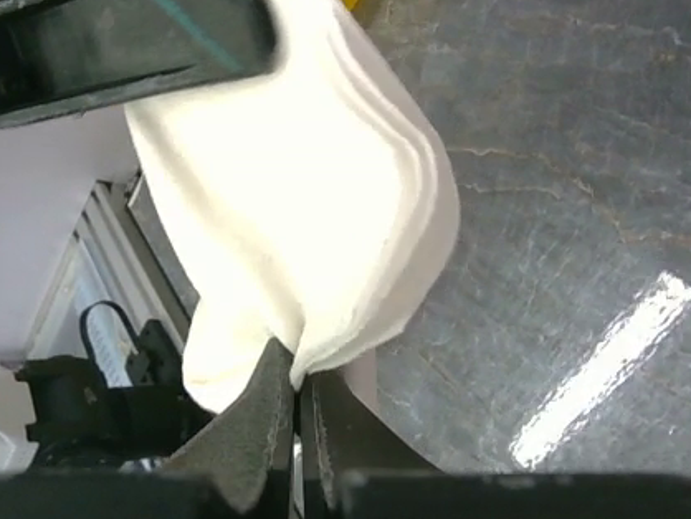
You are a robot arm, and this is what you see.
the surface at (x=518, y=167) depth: 0.373 m
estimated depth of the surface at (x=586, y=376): 0.336 m
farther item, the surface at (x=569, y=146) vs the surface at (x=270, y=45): The surface at (x=569, y=146)
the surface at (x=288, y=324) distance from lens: 0.129 m
